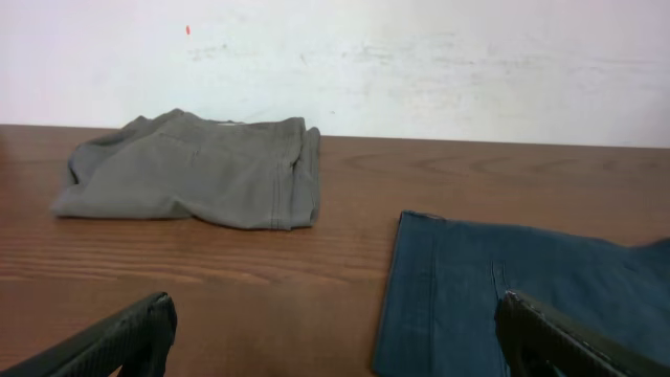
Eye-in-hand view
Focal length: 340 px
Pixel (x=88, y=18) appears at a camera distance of 20 in.
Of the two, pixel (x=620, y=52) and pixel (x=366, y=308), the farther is pixel (x=620, y=52).
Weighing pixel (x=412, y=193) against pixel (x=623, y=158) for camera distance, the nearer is pixel (x=412, y=193).
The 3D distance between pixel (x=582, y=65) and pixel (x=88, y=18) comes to 31 in.
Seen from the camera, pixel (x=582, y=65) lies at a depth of 22 in.
